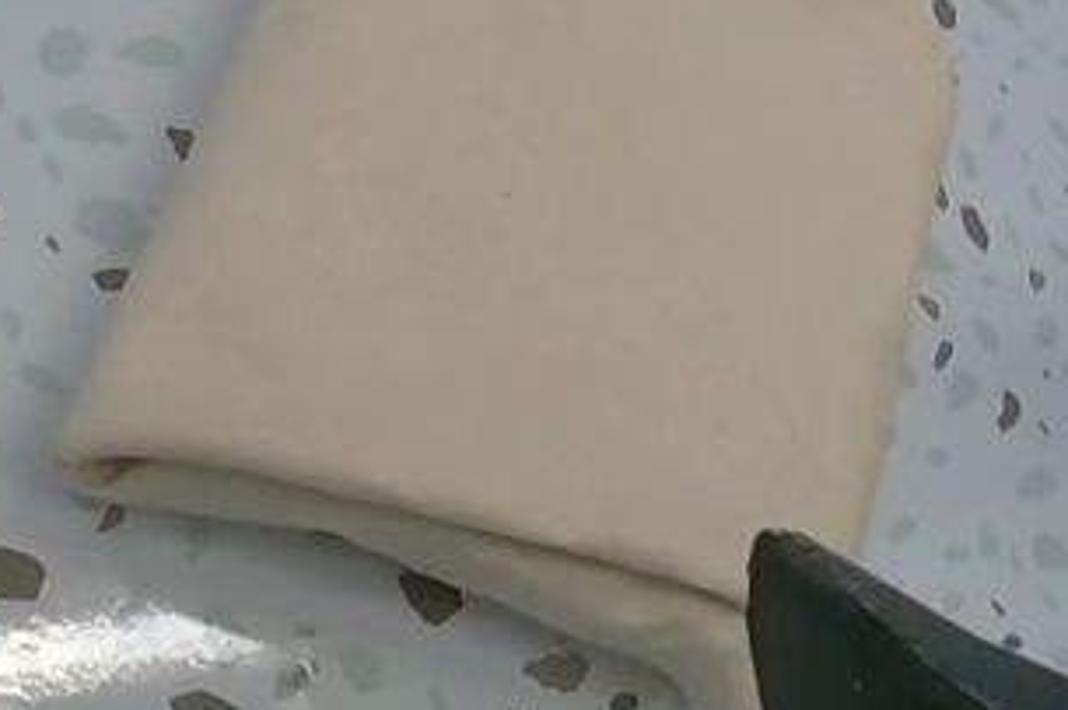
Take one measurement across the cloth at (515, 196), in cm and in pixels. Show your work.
Real span ~ 21.2 cm
Opposite edges: (229, 73), (901, 362)
Span in pixels = sqrt((901 - 229)**2 + (362 - 73)**2) = 732 px
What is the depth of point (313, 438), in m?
0.319
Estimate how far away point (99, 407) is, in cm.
31.7
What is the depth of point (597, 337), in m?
0.363
